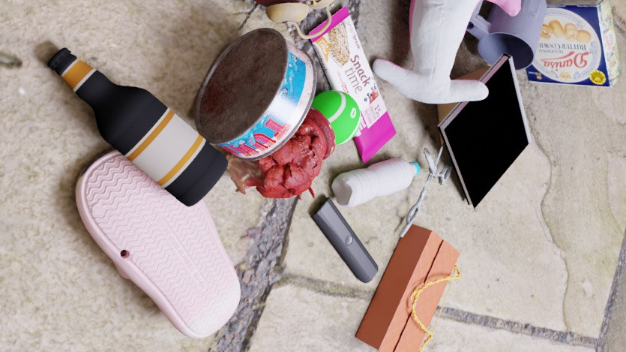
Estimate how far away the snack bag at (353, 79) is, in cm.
87.1
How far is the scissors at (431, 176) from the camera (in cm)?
96.2
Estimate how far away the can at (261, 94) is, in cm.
69.6
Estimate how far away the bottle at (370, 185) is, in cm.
89.7
